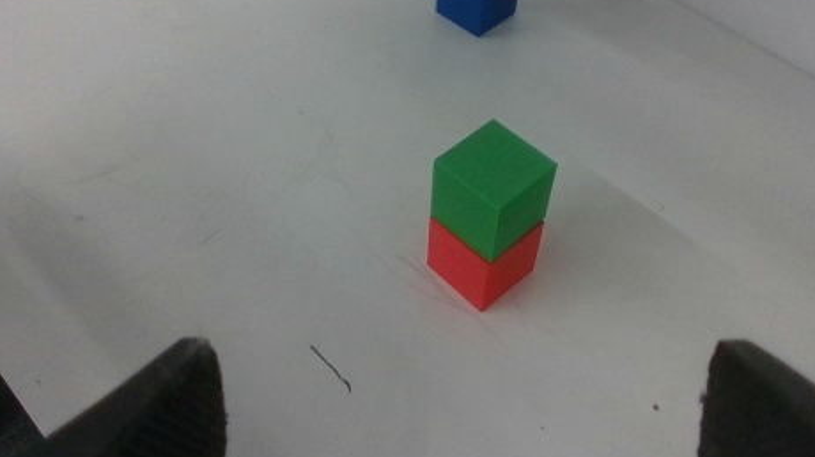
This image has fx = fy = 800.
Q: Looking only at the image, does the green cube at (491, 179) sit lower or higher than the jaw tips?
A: Higher.
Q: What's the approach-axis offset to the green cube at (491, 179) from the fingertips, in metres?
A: ~0.316 m.
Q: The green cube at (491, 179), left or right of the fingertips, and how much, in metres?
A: 0.032 m right.
